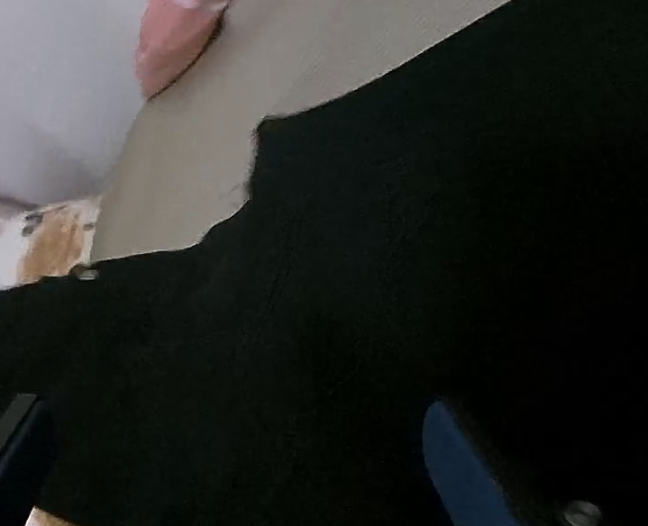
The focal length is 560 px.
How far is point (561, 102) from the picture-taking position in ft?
0.450

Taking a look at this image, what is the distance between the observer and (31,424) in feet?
0.288

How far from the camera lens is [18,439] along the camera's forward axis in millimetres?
82

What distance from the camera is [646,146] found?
4.41 inches

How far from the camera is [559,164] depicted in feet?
0.440

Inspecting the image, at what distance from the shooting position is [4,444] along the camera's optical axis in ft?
0.259

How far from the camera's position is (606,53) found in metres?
0.126

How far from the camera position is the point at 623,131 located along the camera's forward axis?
11.8 centimetres

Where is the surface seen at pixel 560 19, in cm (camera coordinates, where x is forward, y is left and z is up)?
(14.2, -7.2, 6.9)

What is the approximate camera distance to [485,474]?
0.280 ft
